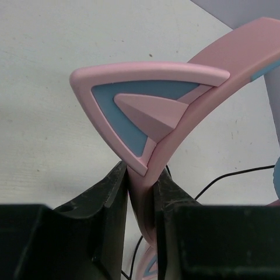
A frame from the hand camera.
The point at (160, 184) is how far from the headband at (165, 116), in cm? 3.2 centimetres
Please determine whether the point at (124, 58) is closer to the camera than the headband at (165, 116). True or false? false
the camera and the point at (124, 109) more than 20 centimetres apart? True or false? false
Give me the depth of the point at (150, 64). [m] 0.078 metres
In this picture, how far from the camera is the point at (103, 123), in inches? 3.5 inches
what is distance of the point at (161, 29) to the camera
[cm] 45.0 centimetres
